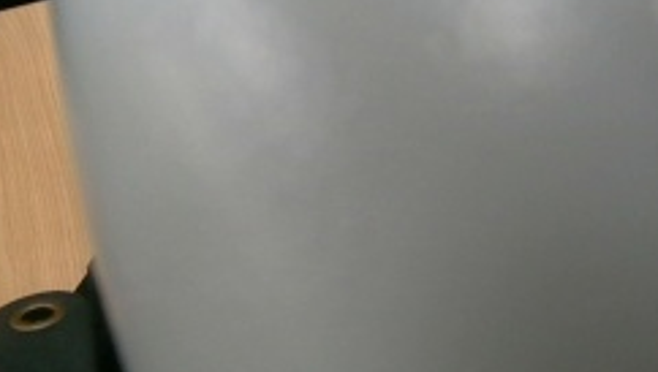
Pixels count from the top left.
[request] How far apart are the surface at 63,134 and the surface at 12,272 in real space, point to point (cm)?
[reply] about 10.4 cm
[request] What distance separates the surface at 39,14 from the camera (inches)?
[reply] about 18.2 in
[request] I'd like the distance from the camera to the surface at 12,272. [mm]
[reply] about 312 mm
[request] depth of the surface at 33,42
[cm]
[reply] about 44.0 cm
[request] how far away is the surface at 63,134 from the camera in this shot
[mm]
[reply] about 378 mm
